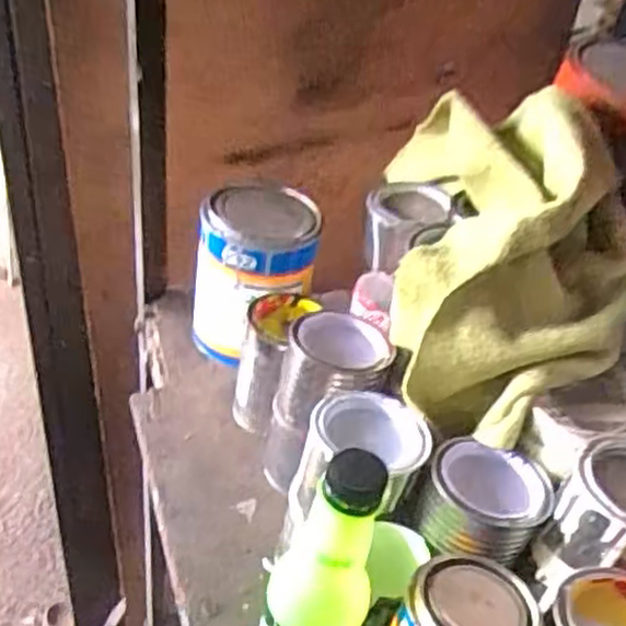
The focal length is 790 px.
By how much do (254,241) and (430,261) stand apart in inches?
7.08

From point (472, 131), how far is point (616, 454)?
0.297 meters

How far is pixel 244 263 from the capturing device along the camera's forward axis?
68.3cm

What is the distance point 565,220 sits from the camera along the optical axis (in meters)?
0.517

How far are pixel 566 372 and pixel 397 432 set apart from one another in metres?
0.112

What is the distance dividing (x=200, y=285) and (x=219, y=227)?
70 mm

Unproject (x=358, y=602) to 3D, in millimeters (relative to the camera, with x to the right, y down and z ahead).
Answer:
(25, 156, 410)

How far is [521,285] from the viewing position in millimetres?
517

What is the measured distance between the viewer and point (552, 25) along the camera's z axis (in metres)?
0.844

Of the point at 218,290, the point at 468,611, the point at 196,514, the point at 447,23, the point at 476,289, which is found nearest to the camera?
the point at 468,611

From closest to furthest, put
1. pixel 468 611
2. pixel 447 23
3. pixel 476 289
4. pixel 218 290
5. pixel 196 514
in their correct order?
pixel 468 611, pixel 476 289, pixel 196 514, pixel 218 290, pixel 447 23

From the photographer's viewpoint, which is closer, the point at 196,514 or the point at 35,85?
the point at 196,514

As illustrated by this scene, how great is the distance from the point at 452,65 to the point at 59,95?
392 mm

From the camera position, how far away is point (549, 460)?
50.1 cm

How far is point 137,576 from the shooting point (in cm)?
117.4

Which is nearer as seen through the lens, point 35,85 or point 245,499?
point 245,499

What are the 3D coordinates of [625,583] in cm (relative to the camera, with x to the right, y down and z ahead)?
(17.3, 15.0, 42.5)

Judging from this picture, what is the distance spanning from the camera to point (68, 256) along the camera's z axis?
96.7 centimetres

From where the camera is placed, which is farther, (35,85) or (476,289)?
(35,85)

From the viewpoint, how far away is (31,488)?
1.849 meters

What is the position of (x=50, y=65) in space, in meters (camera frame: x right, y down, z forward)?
(-0.255, -0.232, 0.820)

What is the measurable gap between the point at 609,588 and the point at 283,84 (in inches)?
23.74

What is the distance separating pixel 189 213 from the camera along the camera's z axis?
3.054 ft
